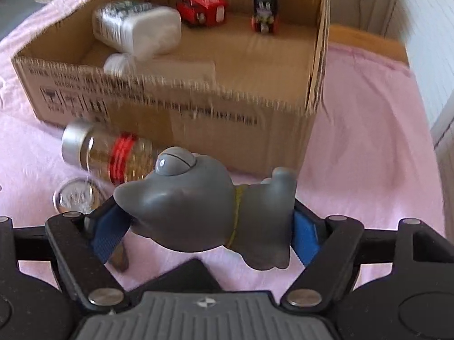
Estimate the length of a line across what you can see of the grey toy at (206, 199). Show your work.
Real size ~ 3.5 cm
Edge pixels: (196, 252), (214, 159)
Size in pixels = sqrt((214 - 196)**2 + (252 - 159)**2) = 95 px
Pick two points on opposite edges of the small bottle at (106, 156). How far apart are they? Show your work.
Real size ~ 3.7 cm
Edge pixels: (99, 178), (115, 130)
Size in pixels = sqrt((115 - 99)**2 + (178 - 130)**2) = 51 px
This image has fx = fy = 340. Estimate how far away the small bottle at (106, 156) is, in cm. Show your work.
Distance = focal length * real size / size in pixels = 340 * 3.7 / 51 = 24.7 cm
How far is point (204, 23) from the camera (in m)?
0.388
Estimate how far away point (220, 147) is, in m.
0.239
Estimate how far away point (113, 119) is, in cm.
25.7
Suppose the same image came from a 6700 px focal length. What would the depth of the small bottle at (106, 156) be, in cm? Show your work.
Distance = focal length * real size / size in pixels = 6700 * 3.7 / 51 = 486.1 cm
